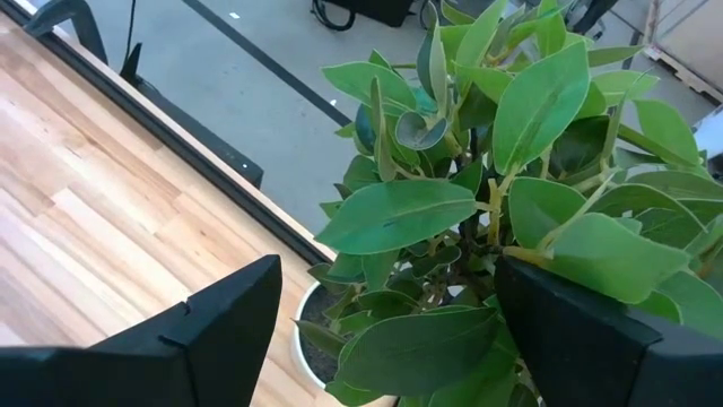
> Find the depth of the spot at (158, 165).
537 mm
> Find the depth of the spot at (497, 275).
106 mm
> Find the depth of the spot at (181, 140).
551 mm
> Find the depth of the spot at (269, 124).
1689 mm
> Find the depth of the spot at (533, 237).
97 mm
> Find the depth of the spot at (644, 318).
67 mm
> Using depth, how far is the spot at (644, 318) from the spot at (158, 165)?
590 mm
